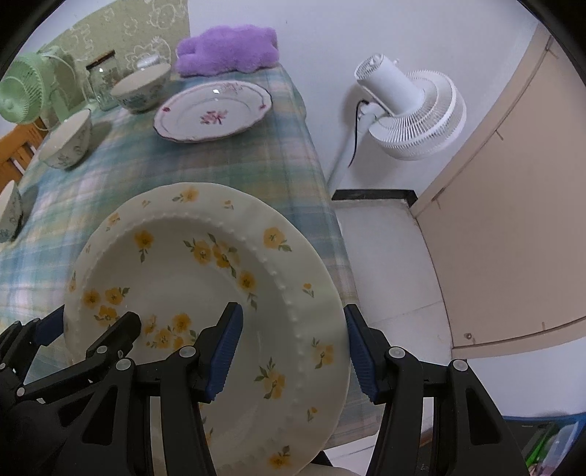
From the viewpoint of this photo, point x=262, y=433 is 8.9 cm away.
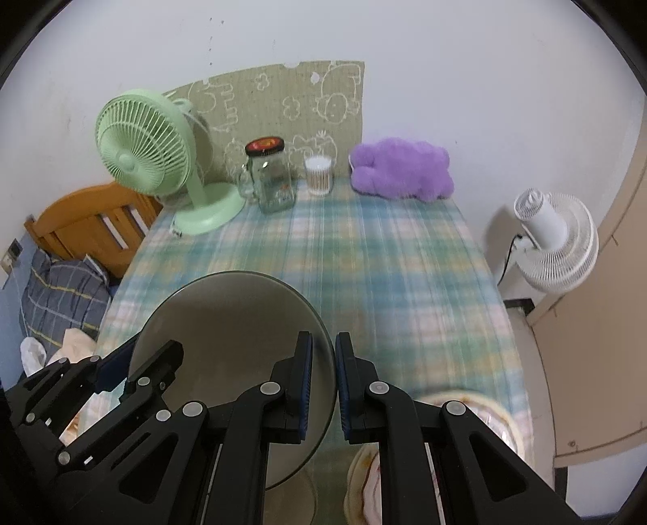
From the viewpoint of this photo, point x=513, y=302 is 104.0 cm away.
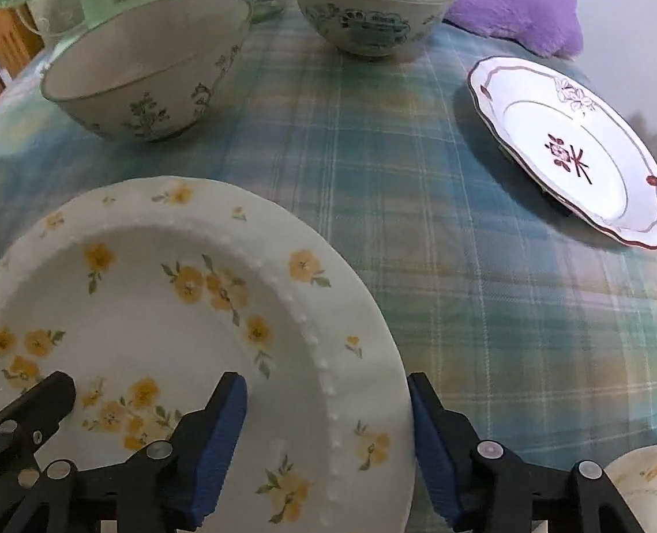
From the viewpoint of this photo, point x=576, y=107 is 22.1 cm away.
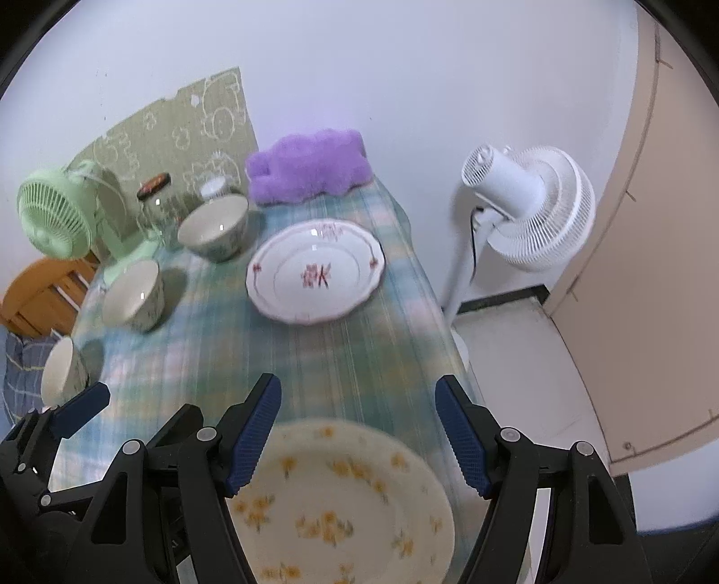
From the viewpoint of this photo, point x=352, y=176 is 45.6 cm away.
